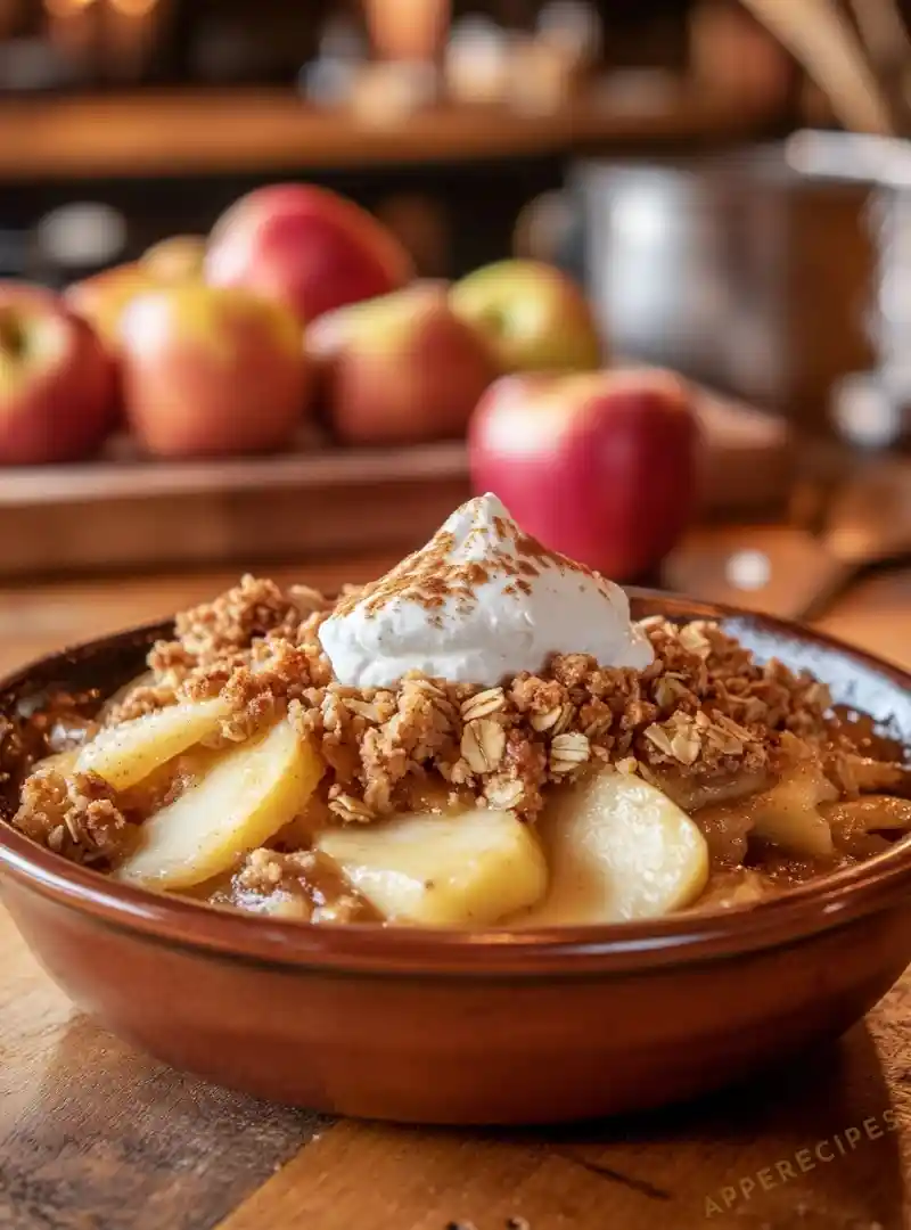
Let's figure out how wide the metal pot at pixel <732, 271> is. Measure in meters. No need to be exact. 0.16 m
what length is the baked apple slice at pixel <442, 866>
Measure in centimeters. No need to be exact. 5 cm
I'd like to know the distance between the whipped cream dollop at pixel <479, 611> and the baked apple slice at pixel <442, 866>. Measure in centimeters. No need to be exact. 7 cm
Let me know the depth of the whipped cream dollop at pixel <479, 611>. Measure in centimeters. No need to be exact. 59 cm
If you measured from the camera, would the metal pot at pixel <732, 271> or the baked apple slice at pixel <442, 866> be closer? the baked apple slice
